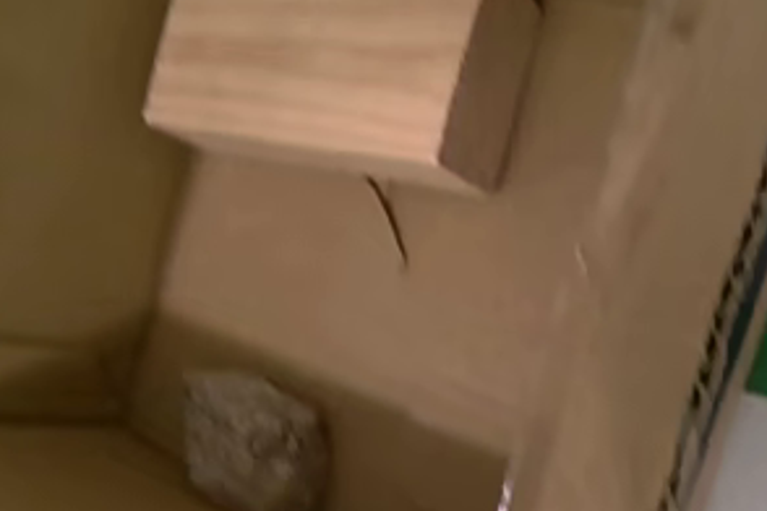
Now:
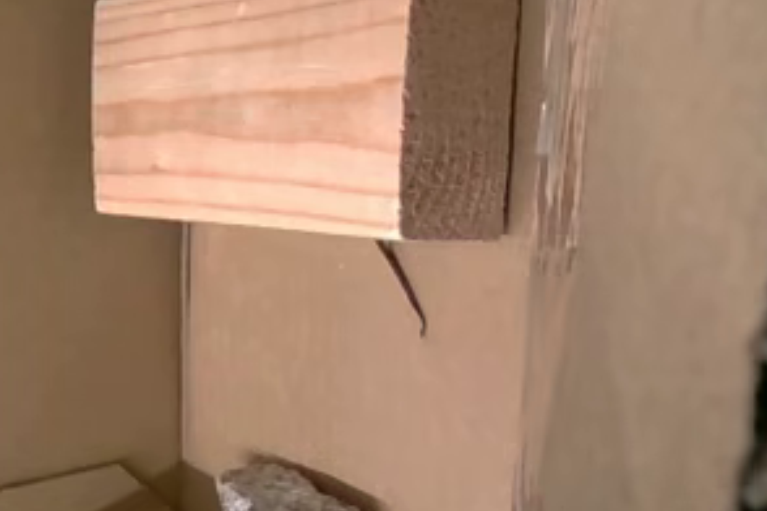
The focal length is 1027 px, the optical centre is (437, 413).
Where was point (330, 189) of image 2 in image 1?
[382, 123]
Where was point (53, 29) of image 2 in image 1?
out of view
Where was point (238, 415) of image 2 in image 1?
[208, 320]
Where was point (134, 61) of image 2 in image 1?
[216, 6]
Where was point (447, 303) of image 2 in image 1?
[430, 243]
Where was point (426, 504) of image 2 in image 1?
[377, 404]
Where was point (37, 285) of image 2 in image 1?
[70, 173]
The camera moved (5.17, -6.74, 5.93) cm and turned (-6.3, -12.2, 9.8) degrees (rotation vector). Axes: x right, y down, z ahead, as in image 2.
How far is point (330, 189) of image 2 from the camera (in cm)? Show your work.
Match in image 1: (382, 123)
Lens distortion: small
Corrected for the turn = (382, 123) rotated by (6.3, 12.2, -9.8) degrees = (542, -10)
Shift in x = 542 - 330 = 212 px
Pixels from centre = 542 - 437 = 105 px
Depth = (focal length * move right - pixels from centre * move ahead) / shift = (1027 * 5.17 - 105 * 5.93) / 212 = (5309.59 - 622.65) / 212 = 4686.94 / 212 = 22.1 cm
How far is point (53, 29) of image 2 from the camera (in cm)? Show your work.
Match in image 1: out of view, so can't triangulate
Depth: about 28.4 cm
